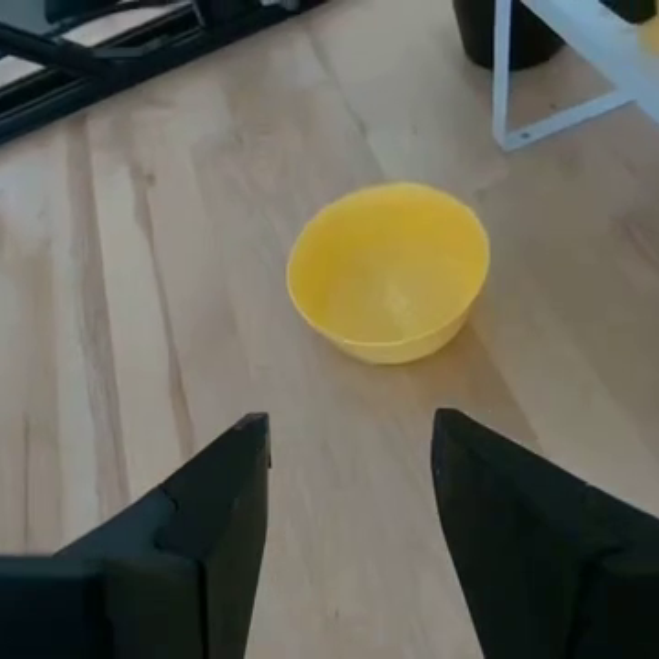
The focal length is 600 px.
To center the gripper on the yellow bowl at (388, 257), go left or right?
Right.
How far away along the pointing direction is the yellow bowl at (388, 257) from the gripper fingertips? In inches, please. Round it.
12 inches.
